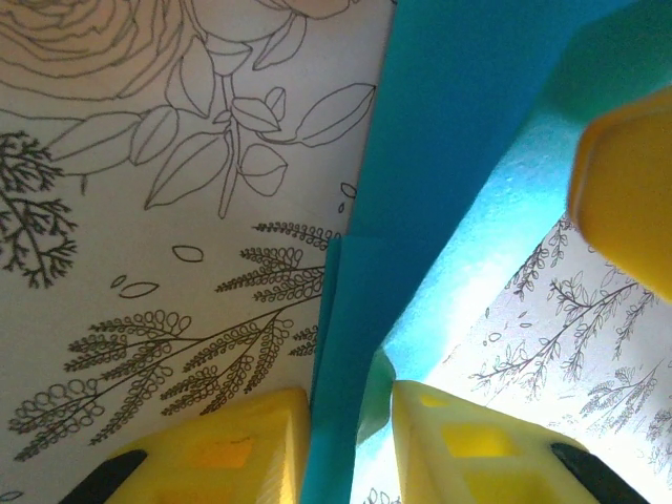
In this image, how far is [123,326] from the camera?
0.232 ft

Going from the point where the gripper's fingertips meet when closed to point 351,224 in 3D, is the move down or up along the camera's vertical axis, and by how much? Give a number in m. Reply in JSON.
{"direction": "up", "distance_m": 0.040}

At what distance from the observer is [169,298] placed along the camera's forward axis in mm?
74

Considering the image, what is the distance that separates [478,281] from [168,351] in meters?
0.070

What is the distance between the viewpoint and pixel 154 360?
0.245 feet

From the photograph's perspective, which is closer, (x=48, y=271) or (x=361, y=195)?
(x=48, y=271)

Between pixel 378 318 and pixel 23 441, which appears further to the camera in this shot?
pixel 378 318

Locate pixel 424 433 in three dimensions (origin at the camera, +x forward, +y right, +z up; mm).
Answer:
(68, 14, -30)

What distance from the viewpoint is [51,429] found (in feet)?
0.225

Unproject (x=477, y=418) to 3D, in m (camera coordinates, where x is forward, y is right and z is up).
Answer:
(0.072, 0.024, -0.029)

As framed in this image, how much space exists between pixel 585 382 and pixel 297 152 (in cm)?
14.5

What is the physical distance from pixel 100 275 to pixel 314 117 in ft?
0.157

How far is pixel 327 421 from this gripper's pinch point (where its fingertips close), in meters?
0.007

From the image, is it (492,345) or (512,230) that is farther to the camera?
(492,345)

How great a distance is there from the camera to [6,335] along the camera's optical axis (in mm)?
63

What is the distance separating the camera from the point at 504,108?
0.253 feet

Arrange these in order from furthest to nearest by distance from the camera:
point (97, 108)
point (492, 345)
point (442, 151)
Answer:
point (492, 345), point (442, 151), point (97, 108)

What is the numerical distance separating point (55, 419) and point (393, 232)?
71 mm

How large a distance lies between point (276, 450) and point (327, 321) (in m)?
0.030

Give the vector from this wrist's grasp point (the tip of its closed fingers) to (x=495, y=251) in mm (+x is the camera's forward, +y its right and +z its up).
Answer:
(0, 34, 35)

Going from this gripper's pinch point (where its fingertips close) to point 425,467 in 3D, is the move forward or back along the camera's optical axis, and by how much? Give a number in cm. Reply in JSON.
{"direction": "back", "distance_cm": 3.3}

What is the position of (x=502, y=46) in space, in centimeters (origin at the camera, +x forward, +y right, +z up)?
(7.5, 3.0, 3.8)

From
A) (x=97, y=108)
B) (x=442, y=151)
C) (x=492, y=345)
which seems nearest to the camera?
(x=97, y=108)

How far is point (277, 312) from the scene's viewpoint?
0.278 ft

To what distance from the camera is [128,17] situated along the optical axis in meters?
0.062

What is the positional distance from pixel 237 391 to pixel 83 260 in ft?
0.127

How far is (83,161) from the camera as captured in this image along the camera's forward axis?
63 mm
